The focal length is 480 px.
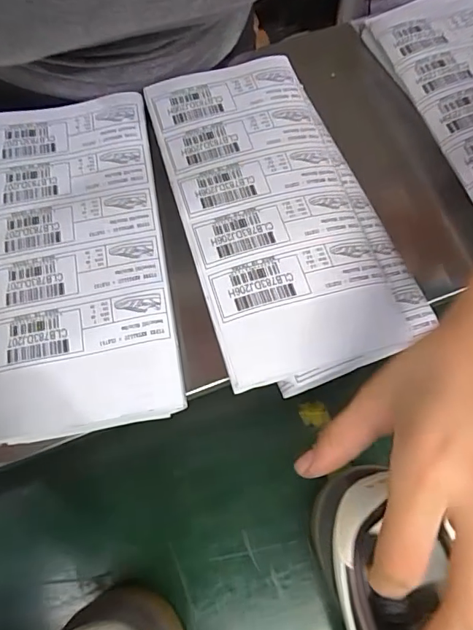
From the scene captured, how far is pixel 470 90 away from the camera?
1.185 ft

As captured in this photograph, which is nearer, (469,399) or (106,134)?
(469,399)

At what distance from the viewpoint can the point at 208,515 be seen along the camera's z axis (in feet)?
1.064

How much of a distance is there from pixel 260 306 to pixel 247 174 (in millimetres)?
102

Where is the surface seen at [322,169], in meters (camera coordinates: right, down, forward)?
(0.062, -0.105, 0.350)

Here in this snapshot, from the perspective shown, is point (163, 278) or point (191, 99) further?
point (191, 99)

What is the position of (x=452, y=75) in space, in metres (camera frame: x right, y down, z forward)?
(0.164, -0.183, 0.368)

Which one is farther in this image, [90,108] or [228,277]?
[90,108]

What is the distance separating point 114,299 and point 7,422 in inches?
3.90

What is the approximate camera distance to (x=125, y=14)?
234 millimetres

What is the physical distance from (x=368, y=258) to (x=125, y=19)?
0.656ft

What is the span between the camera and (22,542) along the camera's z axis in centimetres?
31.6

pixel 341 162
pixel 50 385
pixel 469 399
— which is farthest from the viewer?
pixel 341 162

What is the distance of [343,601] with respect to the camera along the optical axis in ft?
0.820

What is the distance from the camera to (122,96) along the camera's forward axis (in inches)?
14.91

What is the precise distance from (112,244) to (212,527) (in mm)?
202

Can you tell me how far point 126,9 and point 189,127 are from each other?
0.133m

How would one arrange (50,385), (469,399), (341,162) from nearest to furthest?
(469,399)
(50,385)
(341,162)

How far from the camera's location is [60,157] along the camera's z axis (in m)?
0.362

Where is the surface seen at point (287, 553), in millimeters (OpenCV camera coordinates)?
(33, 152, 309)

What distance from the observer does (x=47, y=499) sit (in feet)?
1.088

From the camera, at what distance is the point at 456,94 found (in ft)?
1.186

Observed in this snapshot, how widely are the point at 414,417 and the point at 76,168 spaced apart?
0.291 m
